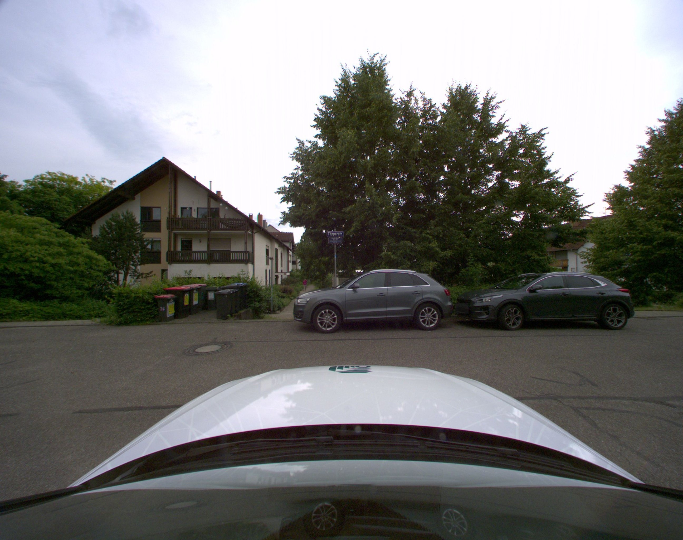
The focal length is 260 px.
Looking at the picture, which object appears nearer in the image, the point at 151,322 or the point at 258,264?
the point at 151,322

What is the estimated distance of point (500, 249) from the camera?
452 inches

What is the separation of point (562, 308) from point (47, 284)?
19199 millimetres

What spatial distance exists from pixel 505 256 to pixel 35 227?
862 inches

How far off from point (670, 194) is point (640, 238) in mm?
2412

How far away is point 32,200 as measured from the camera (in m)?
26.7

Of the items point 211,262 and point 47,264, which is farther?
point 211,262

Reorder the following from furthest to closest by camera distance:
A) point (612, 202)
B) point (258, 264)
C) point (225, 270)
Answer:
point (258, 264), point (225, 270), point (612, 202)

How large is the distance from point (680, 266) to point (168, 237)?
34323 millimetres

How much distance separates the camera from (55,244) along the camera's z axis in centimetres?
1144

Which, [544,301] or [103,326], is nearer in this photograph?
[544,301]

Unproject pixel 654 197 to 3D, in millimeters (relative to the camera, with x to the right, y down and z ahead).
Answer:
(16004, -3647, 13252)

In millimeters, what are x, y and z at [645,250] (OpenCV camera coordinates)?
(15357, -906, 13101)

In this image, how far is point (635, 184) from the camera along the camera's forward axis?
622 inches

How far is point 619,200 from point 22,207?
162ft

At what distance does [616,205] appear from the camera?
50.3ft

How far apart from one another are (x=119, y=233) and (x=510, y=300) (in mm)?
21255

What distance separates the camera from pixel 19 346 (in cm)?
540

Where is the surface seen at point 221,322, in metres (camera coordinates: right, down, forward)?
(-4.03, 1.71, 8.23)

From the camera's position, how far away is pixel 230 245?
2333 centimetres

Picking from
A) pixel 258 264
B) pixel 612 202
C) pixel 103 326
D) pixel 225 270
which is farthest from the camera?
pixel 258 264

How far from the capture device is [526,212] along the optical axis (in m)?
9.80

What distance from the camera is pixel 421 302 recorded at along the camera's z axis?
681 cm
